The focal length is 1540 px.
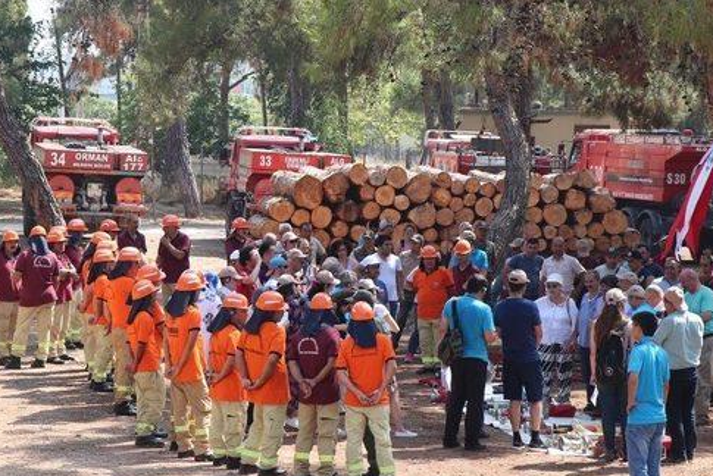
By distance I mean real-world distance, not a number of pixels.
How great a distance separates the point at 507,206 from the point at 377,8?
340 inches

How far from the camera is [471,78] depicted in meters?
19.7

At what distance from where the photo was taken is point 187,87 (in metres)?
41.2

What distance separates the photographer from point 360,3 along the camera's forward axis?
15745 millimetres

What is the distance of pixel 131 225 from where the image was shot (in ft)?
62.1

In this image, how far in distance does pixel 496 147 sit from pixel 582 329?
19542 millimetres

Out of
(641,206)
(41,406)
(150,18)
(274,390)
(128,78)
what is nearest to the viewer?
(274,390)

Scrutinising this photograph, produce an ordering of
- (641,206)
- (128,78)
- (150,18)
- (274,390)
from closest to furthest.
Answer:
(274,390) → (641,206) → (150,18) → (128,78)

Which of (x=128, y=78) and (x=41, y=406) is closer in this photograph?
(x=41, y=406)

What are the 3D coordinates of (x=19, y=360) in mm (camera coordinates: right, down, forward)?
(-3935, 1435, 17948)

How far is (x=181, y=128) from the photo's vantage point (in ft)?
154

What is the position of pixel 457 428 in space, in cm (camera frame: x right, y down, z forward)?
(92, 172, 1396)

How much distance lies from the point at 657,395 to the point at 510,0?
6838mm

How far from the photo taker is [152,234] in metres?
35.9

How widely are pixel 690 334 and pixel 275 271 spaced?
4216 millimetres

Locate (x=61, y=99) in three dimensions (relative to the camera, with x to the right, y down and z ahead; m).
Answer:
(-10.03, -4.72, 52.18)

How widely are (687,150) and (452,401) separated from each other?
54.5 ft

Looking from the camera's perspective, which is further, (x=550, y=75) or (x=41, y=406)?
(x=550, y=75)

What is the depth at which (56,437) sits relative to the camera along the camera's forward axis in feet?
46.2

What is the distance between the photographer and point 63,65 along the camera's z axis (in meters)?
57.5

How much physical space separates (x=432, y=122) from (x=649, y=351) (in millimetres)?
44460

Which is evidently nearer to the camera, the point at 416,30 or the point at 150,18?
the point at 416,30

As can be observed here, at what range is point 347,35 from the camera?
16.6m
